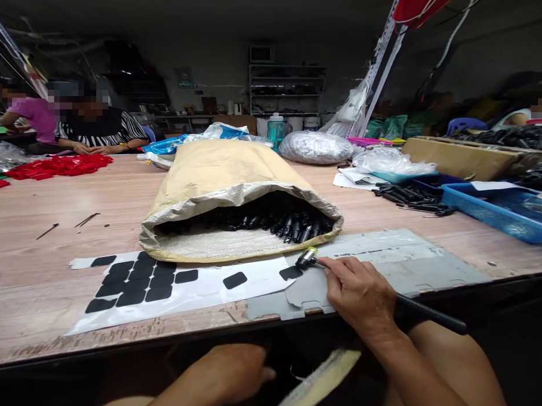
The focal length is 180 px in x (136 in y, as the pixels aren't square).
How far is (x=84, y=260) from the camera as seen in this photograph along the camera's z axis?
0.339 m

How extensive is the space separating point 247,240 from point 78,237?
0.418 m

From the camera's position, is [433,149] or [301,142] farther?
[301,142]

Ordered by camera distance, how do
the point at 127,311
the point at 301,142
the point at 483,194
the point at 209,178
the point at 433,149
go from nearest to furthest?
the point at 127,311 < the point at 209,178 < the point at 483,194 < the point at 433,149 < the point at 301,142

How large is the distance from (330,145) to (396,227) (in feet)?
1.983

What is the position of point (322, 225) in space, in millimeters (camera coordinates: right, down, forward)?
(122, 70, 441)

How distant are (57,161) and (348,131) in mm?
1762

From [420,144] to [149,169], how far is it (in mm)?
1234

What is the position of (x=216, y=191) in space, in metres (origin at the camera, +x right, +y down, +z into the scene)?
(-0.128, -0.035, 0.409)

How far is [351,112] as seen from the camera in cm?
116.8

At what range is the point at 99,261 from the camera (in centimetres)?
34.3

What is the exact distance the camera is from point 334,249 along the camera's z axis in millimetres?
402

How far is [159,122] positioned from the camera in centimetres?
345.1

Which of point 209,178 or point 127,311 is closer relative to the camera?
point 127,311

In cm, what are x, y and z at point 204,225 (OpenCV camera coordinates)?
(-17.0, 7.4, 44.1)

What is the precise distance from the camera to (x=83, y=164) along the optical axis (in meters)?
0.803

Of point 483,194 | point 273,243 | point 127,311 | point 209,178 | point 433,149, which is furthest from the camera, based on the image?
point 433,149

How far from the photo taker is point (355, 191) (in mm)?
687

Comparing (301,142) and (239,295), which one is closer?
(239,295)

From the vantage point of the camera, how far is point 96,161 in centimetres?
87.0

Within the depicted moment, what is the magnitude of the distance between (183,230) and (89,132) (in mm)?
1343

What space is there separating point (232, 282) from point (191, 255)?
0.372 feet

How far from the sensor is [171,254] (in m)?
0.334
